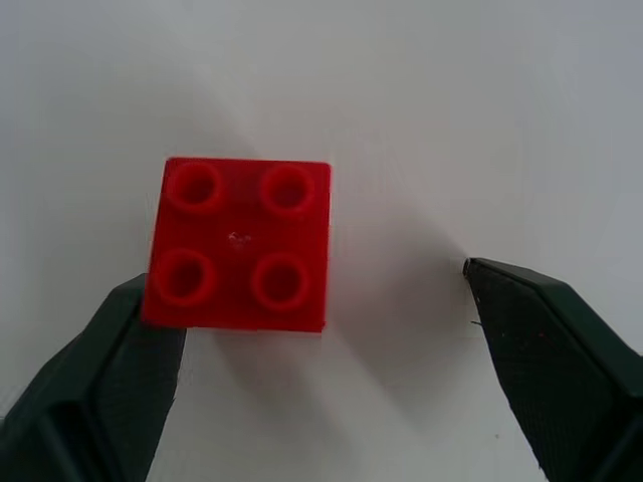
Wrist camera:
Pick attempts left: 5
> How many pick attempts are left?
There are 5 pick attempts left.
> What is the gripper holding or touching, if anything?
A red toy brick appears to be up against the left finger, but it isn't clamped between the two fingers.
> closer to camera: the red cube at pixel (238, 245) or point (368, 441)?
It looks like the red cube at pixel (238, 245) is nearer.
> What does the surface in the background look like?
It is a plain, smooth, whitish-grey surface with soft shadows on it.
> Find the difference in distance from the camera, point (189, 94) versus point (618, 405).
Roughly 2.1 inches.
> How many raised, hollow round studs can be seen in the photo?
Four studs.
> At what distance from the camera does point (323, 348) appear?
Depth: 3.9 inches.
